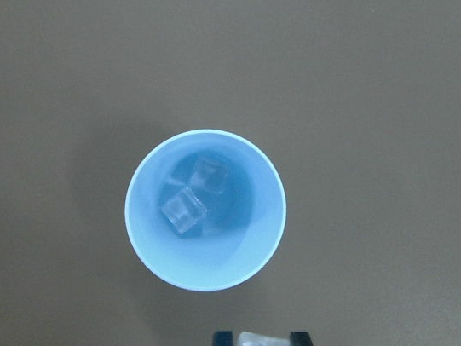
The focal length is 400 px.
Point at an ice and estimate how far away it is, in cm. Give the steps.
Location: (185, 211)
Opposite edges: (169, 222), (198, 199)
Size in the image = sqrt((198 - 169)^2 + (222 - 199)^2) = 37 px
True size ≈ 2.4 cm
Distance = focal length * true size / size in the image = 400 * 2.4 / 37 = 25.9 cm
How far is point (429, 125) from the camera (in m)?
0.292
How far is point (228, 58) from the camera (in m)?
0.278
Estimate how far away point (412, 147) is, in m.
0.289
